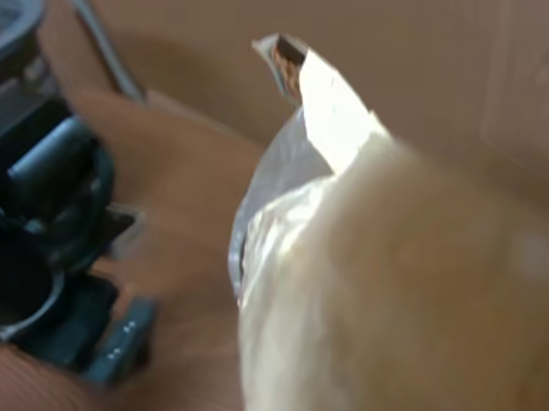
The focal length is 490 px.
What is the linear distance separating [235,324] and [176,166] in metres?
0.289

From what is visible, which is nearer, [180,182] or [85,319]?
[85,319]

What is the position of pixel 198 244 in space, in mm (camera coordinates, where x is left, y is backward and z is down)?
(92, -627, 49)

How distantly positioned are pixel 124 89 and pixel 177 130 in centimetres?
19.2

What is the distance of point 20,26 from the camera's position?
1.582 ft

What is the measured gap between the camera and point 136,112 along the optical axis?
2.797ft

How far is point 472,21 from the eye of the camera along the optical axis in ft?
1.236

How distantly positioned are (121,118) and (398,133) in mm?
512

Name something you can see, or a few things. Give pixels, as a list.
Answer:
- bag (422, 309)

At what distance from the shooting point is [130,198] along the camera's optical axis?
71.1 cm

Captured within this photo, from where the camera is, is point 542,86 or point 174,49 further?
point 174,49

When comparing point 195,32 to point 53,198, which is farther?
point 195,32

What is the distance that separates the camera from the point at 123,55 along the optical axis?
0.840m

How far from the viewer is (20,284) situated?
0.316 m

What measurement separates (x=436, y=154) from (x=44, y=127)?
0.365 meters

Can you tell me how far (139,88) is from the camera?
0.879 metres

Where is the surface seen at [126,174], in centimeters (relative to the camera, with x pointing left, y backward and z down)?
(21.5, -75.0, -4.5)

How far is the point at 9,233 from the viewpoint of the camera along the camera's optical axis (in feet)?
0.995
